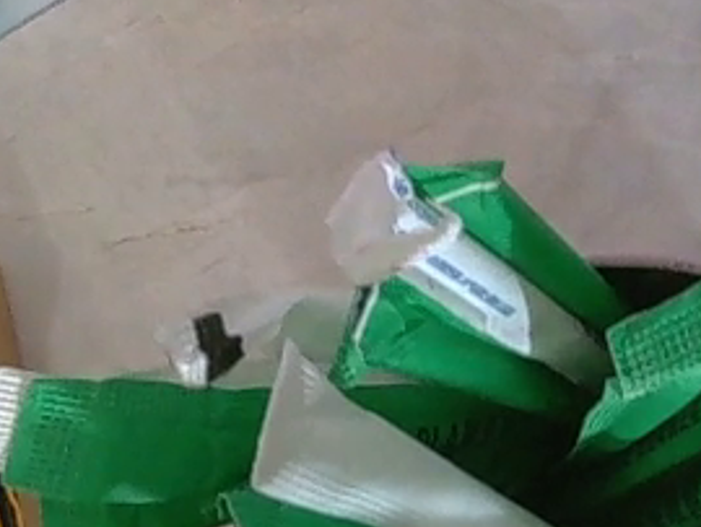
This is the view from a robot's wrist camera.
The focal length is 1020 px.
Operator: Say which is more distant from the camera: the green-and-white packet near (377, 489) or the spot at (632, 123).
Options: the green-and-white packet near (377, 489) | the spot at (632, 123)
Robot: the spot at (632, 123)
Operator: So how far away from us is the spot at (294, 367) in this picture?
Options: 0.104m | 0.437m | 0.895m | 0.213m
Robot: 0.104m
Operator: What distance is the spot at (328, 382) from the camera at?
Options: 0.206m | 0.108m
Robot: 0.108m
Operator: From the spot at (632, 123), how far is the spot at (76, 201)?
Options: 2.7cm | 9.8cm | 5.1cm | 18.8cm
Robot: 18.8cm
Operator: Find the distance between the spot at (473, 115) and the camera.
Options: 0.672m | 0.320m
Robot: 0.320m
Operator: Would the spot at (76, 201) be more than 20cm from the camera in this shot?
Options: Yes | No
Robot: Yes
